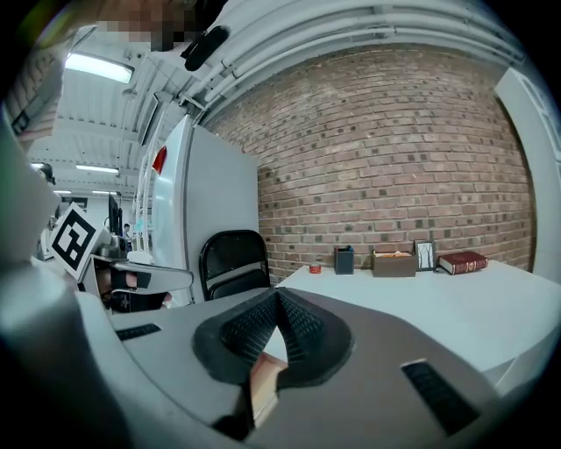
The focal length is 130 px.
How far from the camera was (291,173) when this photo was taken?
86.3 centimetres

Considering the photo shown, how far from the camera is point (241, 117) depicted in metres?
1.144

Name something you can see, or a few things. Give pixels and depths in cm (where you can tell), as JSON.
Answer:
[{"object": "brown box", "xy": [394, 262], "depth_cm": 46.2}, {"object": "dark pen cup", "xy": [344, 260], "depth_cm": 59.8}, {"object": "brick wall", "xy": [394, 158], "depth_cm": 54.2}, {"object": "dark red book", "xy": [463, 262]}]

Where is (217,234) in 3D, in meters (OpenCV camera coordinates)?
(-0.281, 0.054, 0.572)

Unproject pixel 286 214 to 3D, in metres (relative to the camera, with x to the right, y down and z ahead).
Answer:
(0.045, -0.055, 0.885)

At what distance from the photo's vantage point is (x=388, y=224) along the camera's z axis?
576 mm

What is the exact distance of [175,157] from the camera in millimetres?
446

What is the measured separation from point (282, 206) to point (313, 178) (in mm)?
273

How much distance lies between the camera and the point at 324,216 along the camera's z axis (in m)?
0.754

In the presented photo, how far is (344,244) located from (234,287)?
0.628 m

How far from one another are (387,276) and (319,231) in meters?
0.429

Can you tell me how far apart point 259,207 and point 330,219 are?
0.523 m

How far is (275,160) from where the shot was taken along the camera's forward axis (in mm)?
927

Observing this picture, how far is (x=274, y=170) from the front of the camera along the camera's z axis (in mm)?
930

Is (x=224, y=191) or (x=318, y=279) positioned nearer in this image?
(x=318, y=279)

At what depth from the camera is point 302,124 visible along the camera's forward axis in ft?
2.663

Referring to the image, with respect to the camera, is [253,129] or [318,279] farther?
[253,129]

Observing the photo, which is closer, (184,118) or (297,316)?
(297,316)
